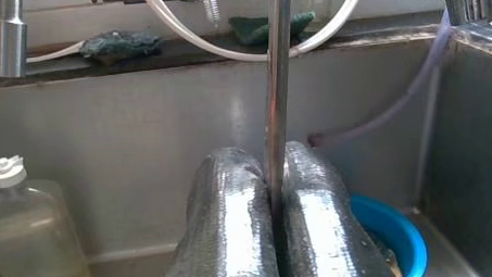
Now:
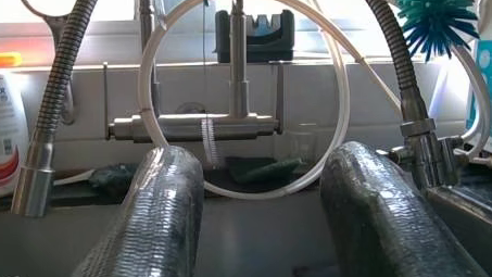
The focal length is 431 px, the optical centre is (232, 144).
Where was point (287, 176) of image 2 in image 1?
[299, 34]
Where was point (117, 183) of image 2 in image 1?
[110, 50]
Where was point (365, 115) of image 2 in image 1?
out of view
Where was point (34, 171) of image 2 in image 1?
[0, 22]
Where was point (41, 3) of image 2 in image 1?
out of view
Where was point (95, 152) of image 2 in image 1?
[83, 20]
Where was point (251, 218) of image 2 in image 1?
[261, 84]
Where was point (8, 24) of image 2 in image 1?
out of view
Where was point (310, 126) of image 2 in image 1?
out of view
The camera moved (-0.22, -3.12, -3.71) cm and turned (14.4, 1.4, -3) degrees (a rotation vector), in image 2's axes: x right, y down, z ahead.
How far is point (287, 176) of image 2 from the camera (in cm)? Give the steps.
Same point in image 1: (299, 34)
Lens distortion: small
With the camera's turn undone = (299, 34) rotated by (-14.4, -1.4, 3) degrees = (289, 148)
Shift in y = 148 - 176 = -28 px
Pixels from centre = 148 - 144 = 4 px
Depth = (focal length · move down - pixels from centre · move ahead) / shift = (431 · (-3.12) - 4 · (-3.71)) / (-28) = (-1344.72 - (-14.84)) / (-28) = -1329.88 / (-28) = 47.5 cm
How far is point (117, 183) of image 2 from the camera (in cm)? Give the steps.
Same point in image 1: (110, 50)
Lens distortion: small
With the camera's turn undone = (110, 50) rotated by (-14.4, -1.4, 3) degrees = (104, 153)
Shift in y = 153 - 183 = -30 px
Pixels from centre = 153 - 144 = 9 px
Depth = (focal length · move down - pixels from centre · move ahead) / shift = (431 · (-3.12) - 9 · (-3.71)) / (-30) = (-1344.72 - (-33.39)) / (-30) = -1311.33 / (-30) = 43.7 cm
